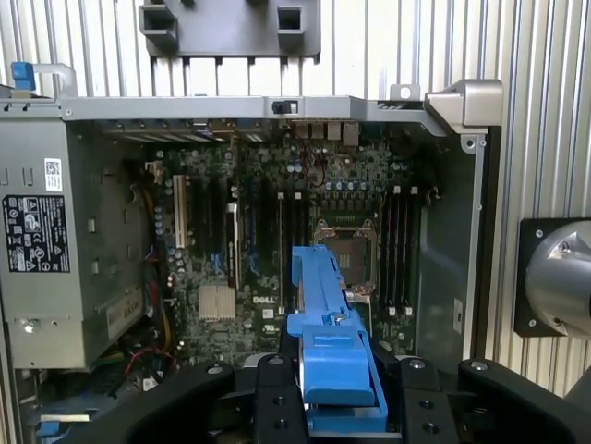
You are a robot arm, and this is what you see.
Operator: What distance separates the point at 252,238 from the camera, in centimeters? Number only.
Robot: 44.7
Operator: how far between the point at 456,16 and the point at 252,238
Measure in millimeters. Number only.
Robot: 360
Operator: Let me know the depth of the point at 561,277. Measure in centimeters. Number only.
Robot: 43.1
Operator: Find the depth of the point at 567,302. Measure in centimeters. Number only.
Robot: 42.6
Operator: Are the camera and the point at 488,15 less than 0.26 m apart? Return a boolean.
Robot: False
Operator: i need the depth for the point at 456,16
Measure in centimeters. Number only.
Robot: 43.1
